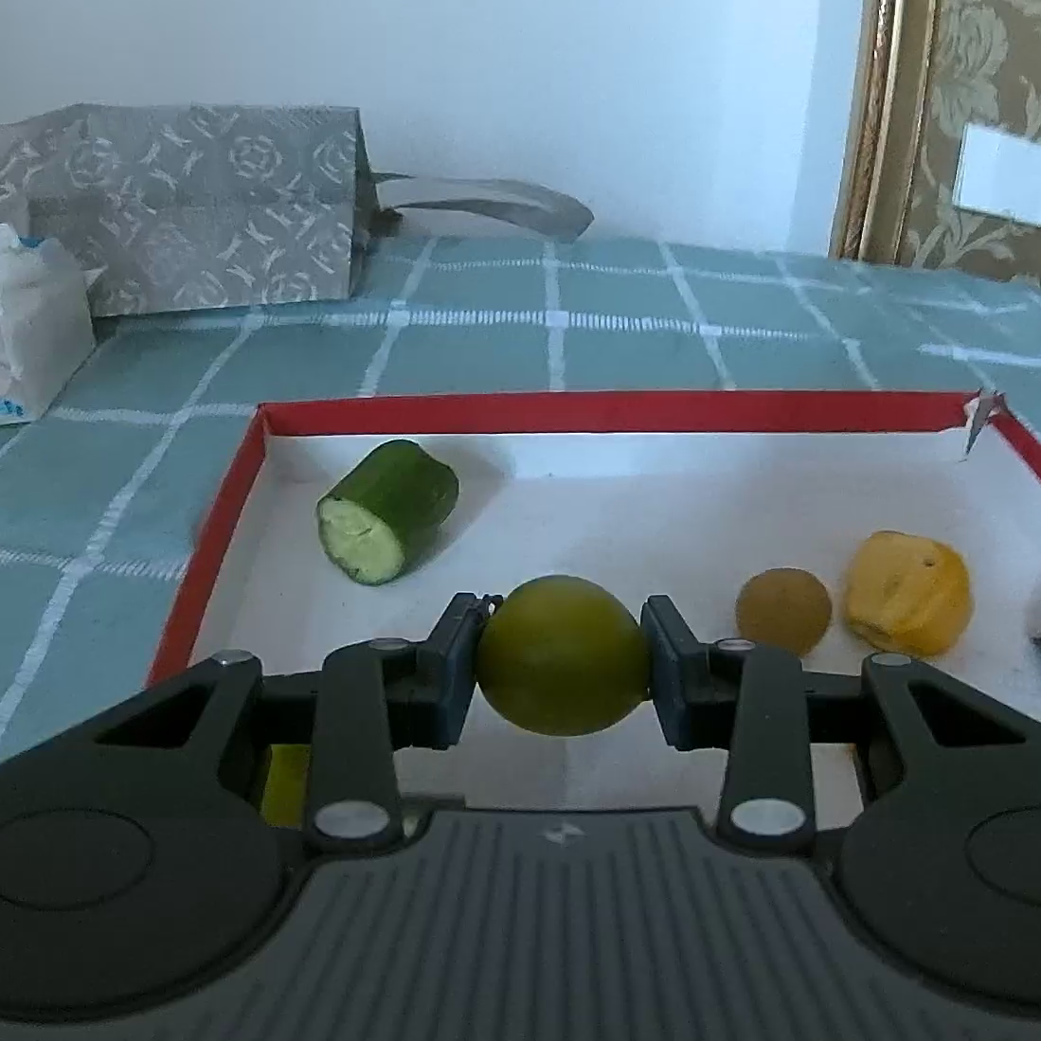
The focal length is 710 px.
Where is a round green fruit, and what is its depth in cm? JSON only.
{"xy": [563, 655], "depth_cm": 12.6}
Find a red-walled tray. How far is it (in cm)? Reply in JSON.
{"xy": [616, 410], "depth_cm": 27.2}
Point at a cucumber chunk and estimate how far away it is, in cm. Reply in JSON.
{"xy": [388, 510], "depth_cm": 21.0}
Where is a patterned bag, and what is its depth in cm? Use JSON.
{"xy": [190, 209], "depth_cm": 36.7}
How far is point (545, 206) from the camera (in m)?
0.50
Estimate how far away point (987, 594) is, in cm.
22.8
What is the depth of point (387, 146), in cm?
64.3
